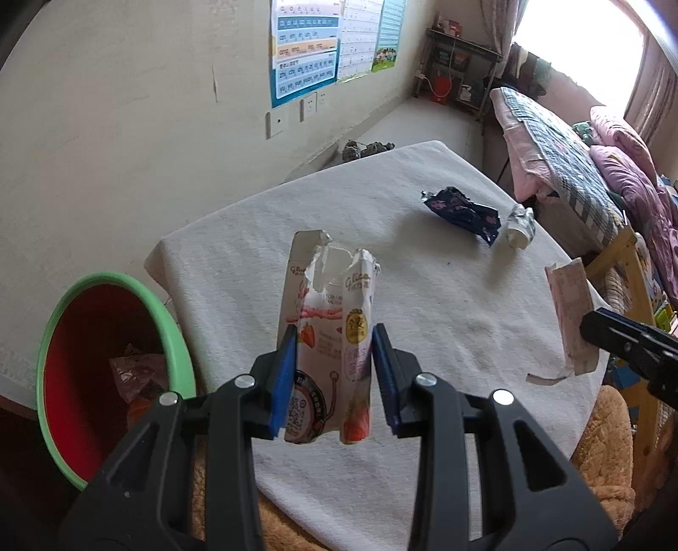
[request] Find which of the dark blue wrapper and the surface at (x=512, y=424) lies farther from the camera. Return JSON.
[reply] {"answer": "dark blue wrapper"}
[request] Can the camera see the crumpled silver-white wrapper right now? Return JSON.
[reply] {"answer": true}
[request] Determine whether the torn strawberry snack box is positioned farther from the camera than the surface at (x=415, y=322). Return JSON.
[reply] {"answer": false}
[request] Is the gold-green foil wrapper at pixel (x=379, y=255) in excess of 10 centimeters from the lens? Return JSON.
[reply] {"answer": null}
